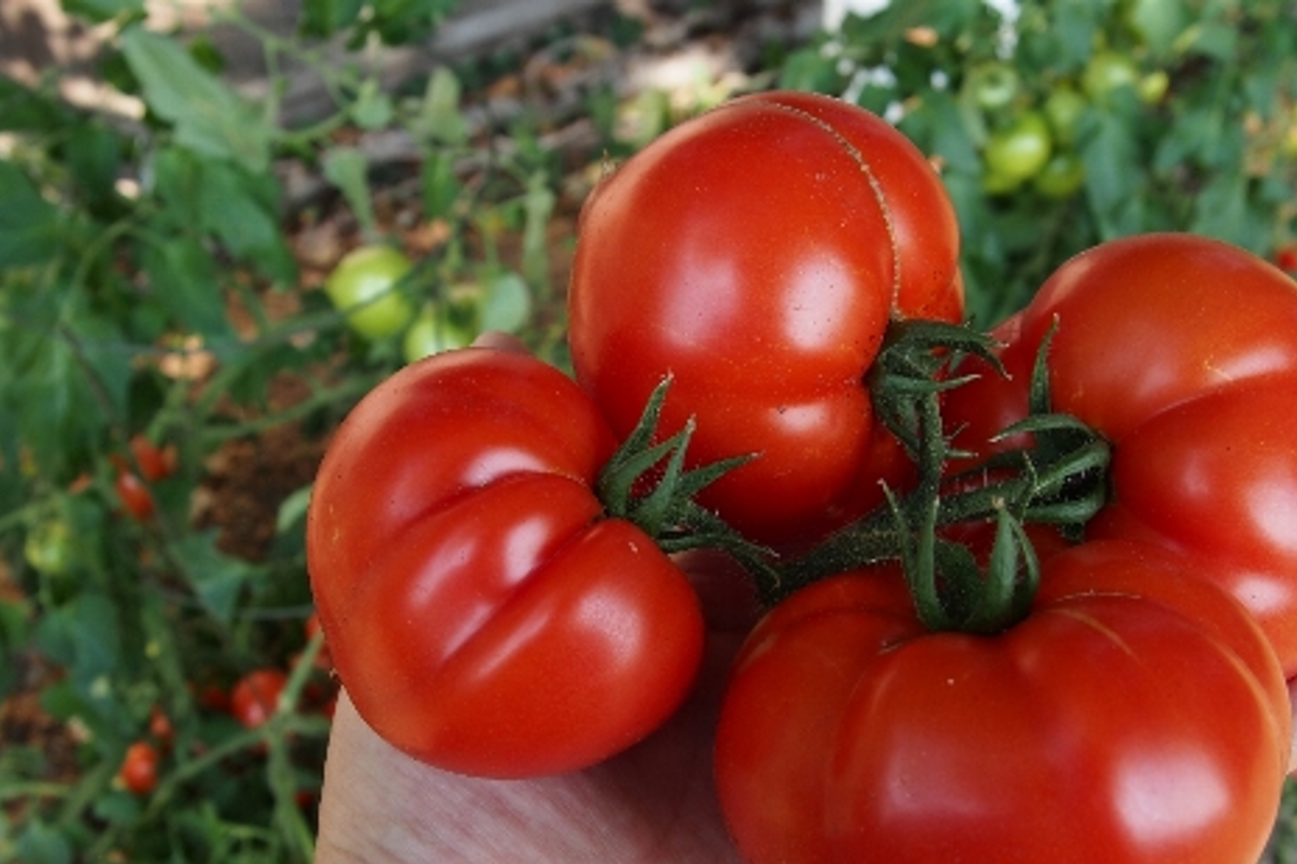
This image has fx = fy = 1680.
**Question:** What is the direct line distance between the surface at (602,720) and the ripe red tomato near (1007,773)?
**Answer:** 61mm

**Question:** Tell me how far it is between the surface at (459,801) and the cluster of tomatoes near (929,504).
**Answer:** 108mm

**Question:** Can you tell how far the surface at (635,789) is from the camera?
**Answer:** 296mm

